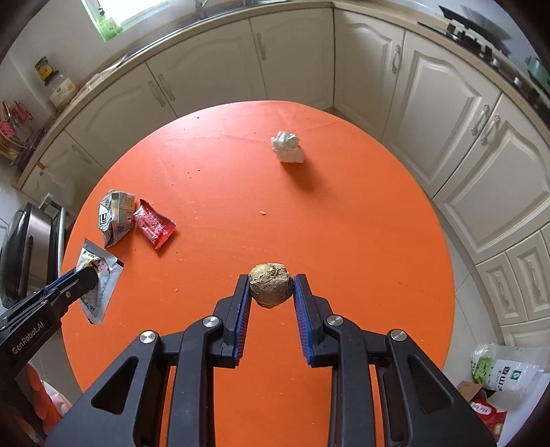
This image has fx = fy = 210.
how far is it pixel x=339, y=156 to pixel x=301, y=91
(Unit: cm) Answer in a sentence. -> I get 99.6 cm.
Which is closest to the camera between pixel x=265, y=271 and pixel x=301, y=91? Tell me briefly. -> Closer: pixel x=265, y=271
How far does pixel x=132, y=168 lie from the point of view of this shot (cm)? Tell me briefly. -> Depth: 28.5 cm.
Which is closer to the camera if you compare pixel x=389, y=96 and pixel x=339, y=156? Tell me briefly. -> Pixel x=339, y=156, by the look of it.
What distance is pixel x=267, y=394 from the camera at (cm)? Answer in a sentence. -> Its depth is about 14.0 cm.
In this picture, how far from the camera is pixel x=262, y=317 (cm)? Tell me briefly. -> Roughly 17.1 cm.
